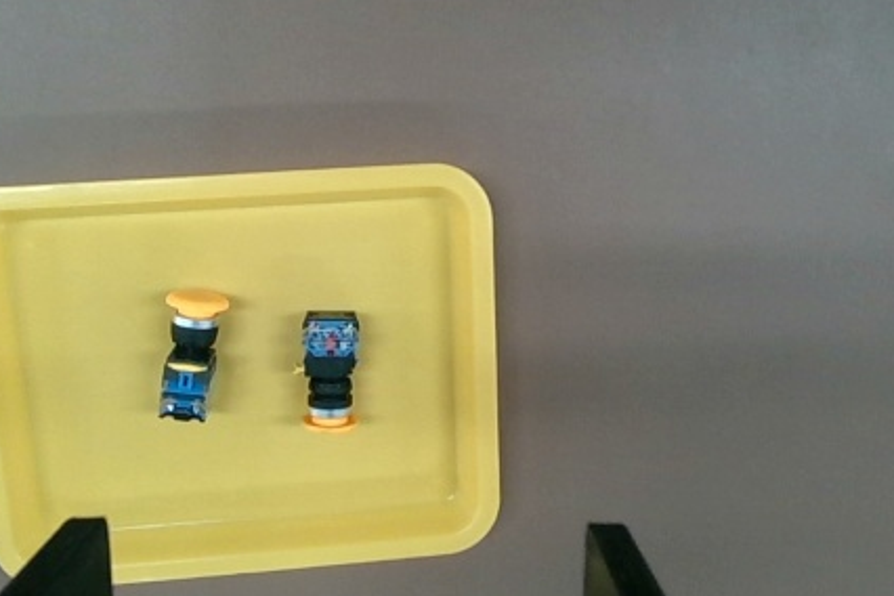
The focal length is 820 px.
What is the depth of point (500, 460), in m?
0.574
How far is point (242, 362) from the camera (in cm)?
54.8
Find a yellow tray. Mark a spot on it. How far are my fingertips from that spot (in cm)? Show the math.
Where the fingertips would meet: pixel (356, 544), depth ≈ 16.4 cm
Yellow tray: pixel (66, 271), depth ≈ 52.6 cm
Forward = object depth − fingertip depth = 52.6 − 16.4 = 36.2 cm
Right of the fingertips ≈ -21.3 cm
Down from the fingertips ≈ -4.5 cm
Straight-line distance = √(forward² + right² + down²) = √(36.2² + (-21.3)² + (-4.5)²) = 42.2 cm
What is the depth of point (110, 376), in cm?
54.0
